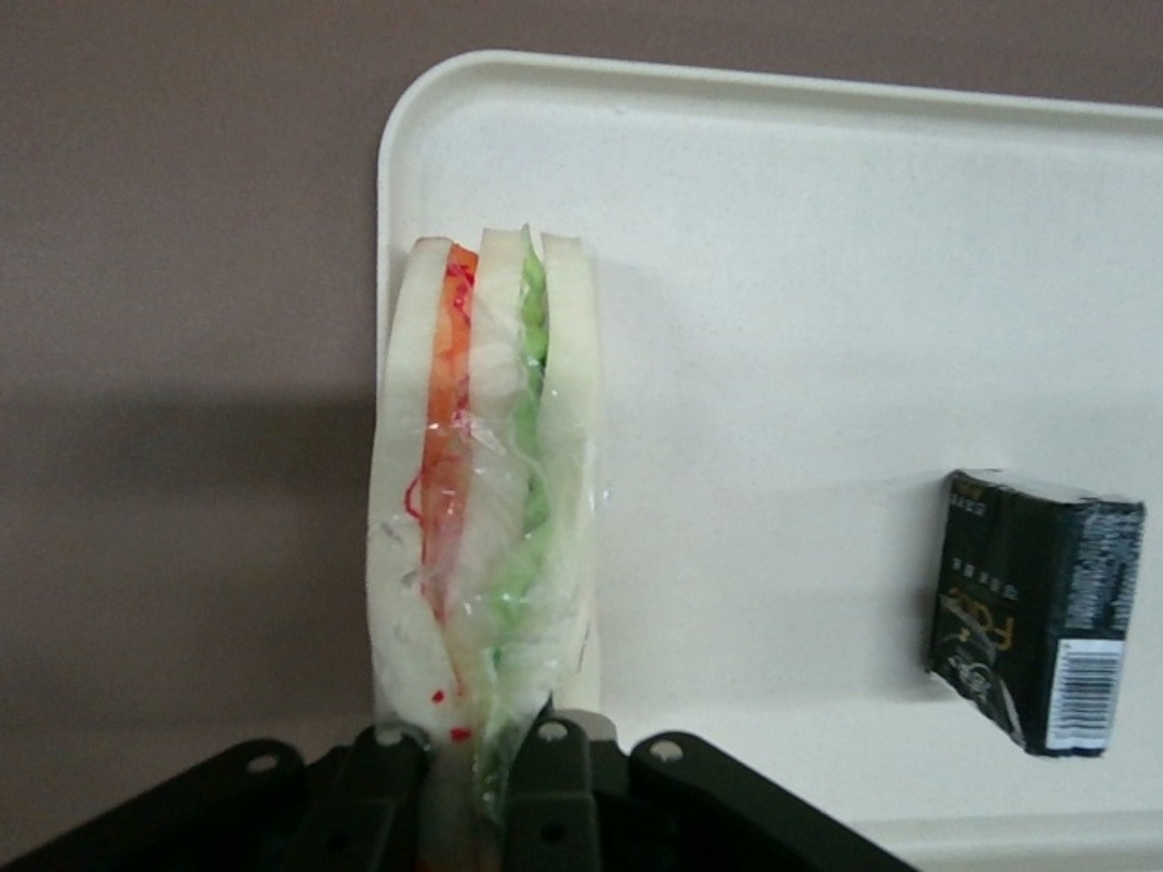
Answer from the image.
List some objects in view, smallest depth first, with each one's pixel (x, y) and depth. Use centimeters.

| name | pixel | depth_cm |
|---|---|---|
| small black box | [1036, 587] | 19.6 |
| white tray | [824, 302] | 22.9 |

